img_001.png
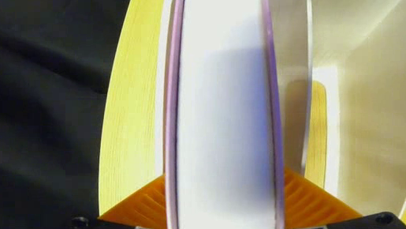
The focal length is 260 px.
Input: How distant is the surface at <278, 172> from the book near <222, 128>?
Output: 26 millimeters
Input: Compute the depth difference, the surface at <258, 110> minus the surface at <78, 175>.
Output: -448 millimeters
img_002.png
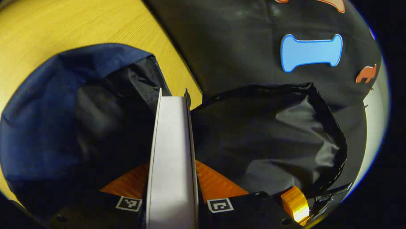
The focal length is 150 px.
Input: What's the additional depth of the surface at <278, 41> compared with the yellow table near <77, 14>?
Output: 212 millimeters
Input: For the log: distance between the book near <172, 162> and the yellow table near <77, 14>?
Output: 251 millimeters
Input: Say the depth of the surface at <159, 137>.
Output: 129 millimeters
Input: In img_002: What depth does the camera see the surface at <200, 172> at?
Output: 114 millimeters
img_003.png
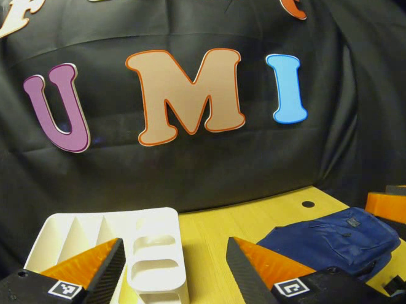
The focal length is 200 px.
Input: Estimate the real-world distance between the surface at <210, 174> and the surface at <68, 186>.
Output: 429 millimeters
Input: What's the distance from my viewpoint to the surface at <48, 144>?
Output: 431 millimeters
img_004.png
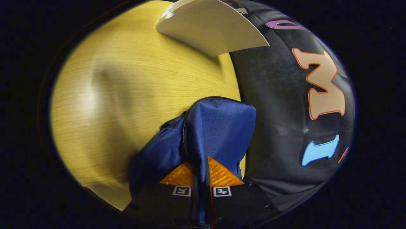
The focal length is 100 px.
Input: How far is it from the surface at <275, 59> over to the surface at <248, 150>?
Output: 554 millimeters
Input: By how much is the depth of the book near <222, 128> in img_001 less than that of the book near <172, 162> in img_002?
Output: 25 millimeters
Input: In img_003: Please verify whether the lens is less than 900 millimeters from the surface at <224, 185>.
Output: Yes
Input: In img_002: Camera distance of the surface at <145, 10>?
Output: 230 millimeters
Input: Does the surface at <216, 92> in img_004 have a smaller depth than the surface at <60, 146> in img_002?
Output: No
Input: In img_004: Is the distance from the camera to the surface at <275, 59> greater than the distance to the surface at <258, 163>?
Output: No
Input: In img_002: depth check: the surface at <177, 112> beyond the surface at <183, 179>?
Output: Yes
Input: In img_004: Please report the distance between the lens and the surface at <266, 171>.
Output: 421 millimeters
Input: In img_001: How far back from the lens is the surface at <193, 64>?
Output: 89 millimeters
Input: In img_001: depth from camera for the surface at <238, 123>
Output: 86 millimeters
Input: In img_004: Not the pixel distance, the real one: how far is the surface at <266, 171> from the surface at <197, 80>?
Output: 616 millimeters
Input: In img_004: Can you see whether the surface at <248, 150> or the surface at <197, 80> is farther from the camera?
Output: The surface at <248, 150>
